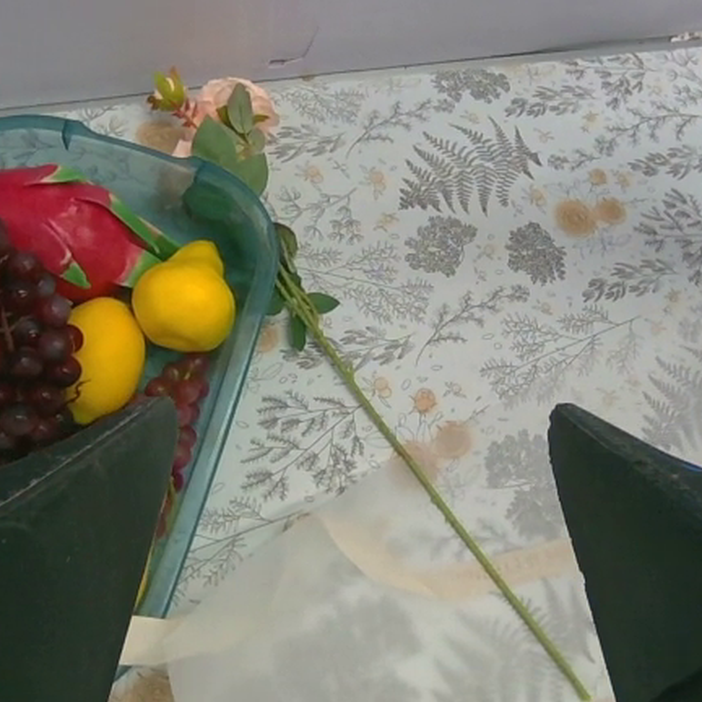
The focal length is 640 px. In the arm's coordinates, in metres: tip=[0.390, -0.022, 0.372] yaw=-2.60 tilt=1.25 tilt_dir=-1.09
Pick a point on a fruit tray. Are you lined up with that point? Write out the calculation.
Fruit tray: at (156, 184)
Going straight down, the gripper lands at: (276, 527)
Offset right in the image ≈ -0.107 m
Offset up in the image ≈ 0.238 m
Image right, in the arm's axes = (cos(yaw), sin(yaw)) = (cos(-2.60), sin(-2.60)) = (-0.857, -0.516)
Image up, in the arm's axes = (-sin(yaw), cos(yaw)) = (0.516, -0.857)
Move = offset right × image right + offset up × image up = -0.107 × (-0.857, -0.516) + 0.238 × (0.516, -0.857) = (0.215, -0.149) m
Goal = tip + move = (0.390, -0.022) + (0.215, -0.149) = (0.605, -0.171) m
Distance to move = √(0.215² + (-0.149)²) = 0.262 m
Lined up (within 0.02 m)? 0.262 ≥ 0.02, so no
